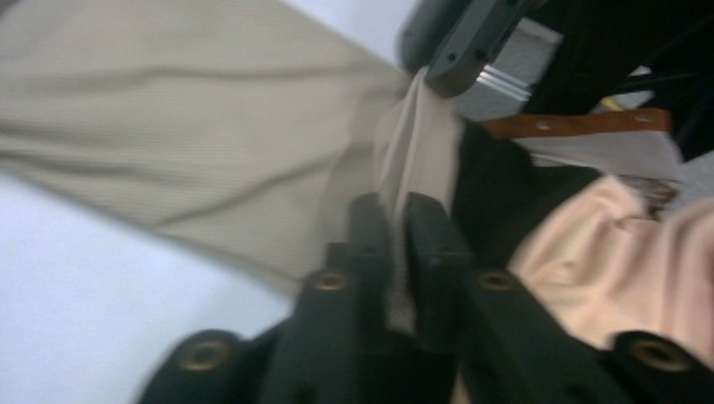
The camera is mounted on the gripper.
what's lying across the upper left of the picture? a piece of fabric
Tell me how far into the scene the spot at pixel 332,206 sits, measured from the camera. I need it in cm. 12.9 centimeters
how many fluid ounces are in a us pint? 16 fluid ounces
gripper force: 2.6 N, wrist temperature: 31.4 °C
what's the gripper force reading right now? the gripper force is 2.6 N.
If I'm looking through this camera, how far away is the point at 169,127? I need it in cm. 11.7 centimeters
What's the z-distance of the spot at pixel 453,273 from the camera? I need it in cm. 7.3 centimeters
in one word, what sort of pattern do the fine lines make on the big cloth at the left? ribbed
Tell me the distance from the viewpoint to the spot at pixel 561,217. I need it in cm. 21.7 centimeters
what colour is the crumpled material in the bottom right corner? it's a pale peachy pink.
